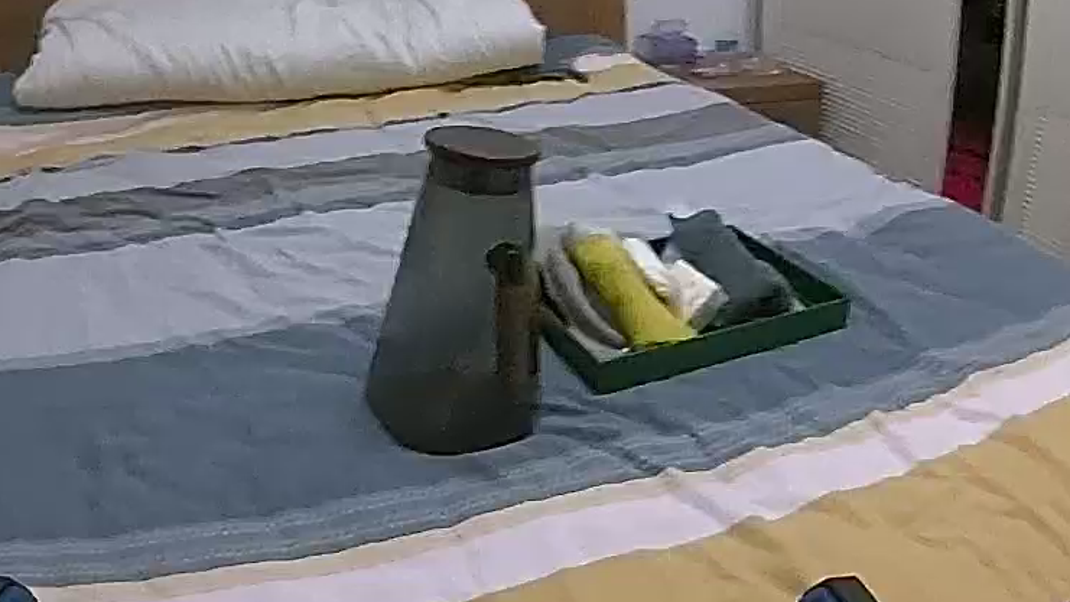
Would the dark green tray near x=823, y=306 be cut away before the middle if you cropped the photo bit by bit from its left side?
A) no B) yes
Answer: A
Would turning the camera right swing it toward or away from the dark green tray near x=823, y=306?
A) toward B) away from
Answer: A
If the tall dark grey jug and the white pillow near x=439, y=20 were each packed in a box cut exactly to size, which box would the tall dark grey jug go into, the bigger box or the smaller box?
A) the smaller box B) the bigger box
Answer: A
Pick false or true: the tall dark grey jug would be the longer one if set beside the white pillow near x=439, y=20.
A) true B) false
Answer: B
